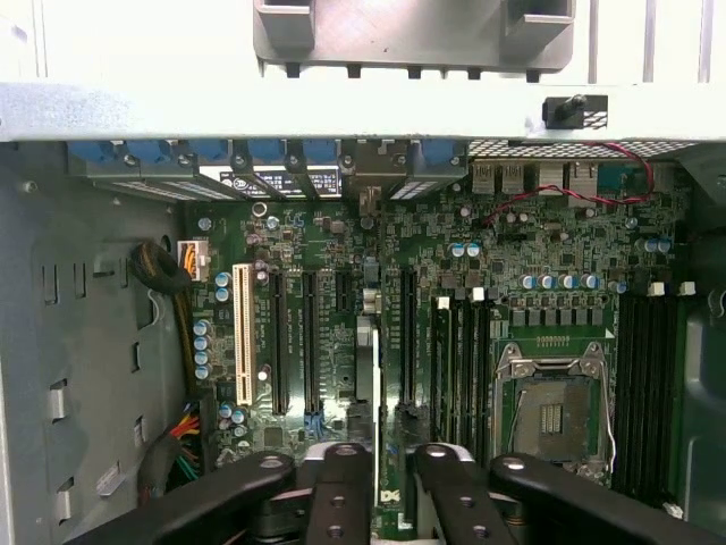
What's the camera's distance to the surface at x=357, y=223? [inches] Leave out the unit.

11.0

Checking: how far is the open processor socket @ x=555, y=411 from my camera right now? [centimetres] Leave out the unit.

29.3

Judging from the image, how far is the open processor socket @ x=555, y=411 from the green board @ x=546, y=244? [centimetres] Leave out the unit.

11.0

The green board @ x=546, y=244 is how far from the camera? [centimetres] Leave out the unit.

28.5

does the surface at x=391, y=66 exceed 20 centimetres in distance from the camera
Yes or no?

Yes

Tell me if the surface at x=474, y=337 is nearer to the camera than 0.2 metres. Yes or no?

No

